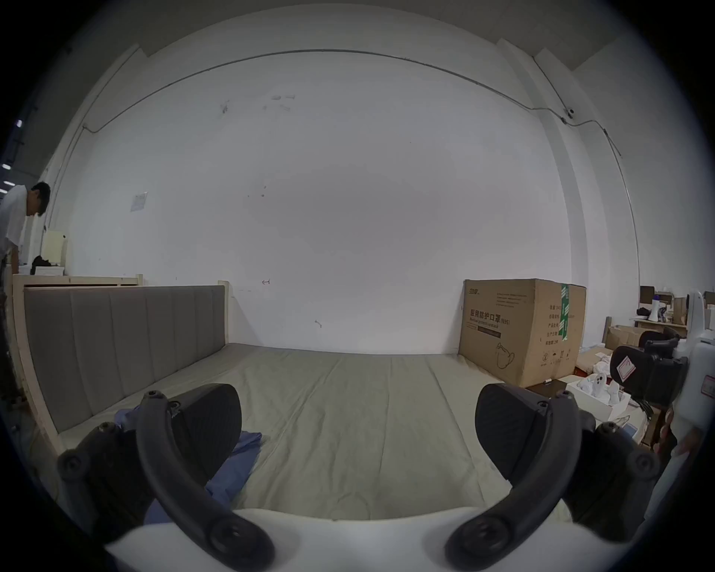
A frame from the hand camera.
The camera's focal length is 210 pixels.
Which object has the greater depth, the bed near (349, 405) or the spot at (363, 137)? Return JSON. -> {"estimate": "spot at (363, 137)"}
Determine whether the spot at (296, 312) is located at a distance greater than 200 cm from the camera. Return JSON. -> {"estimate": false}
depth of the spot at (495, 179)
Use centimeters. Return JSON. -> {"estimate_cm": 129.5}
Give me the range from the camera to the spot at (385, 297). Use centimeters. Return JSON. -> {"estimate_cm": 125.2}
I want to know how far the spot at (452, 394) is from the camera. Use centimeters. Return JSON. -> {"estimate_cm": 71.5}
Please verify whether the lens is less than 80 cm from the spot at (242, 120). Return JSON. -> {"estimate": false}
